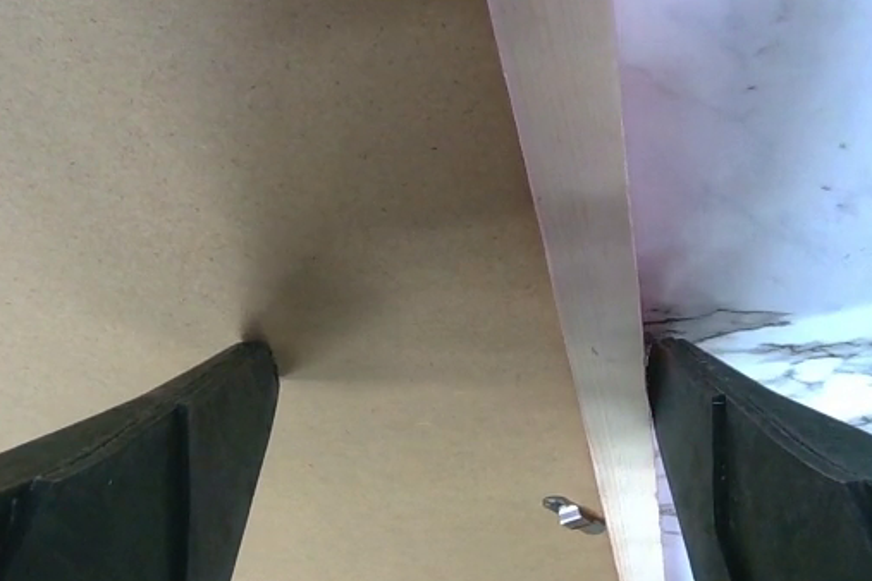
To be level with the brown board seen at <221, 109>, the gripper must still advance 1.2 centimetres.
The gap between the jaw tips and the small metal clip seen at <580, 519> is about 8.6 centimetres.
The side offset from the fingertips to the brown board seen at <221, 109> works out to 3.9 centimetres left.
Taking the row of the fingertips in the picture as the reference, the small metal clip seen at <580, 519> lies below it.
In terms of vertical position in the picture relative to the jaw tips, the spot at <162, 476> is further down.
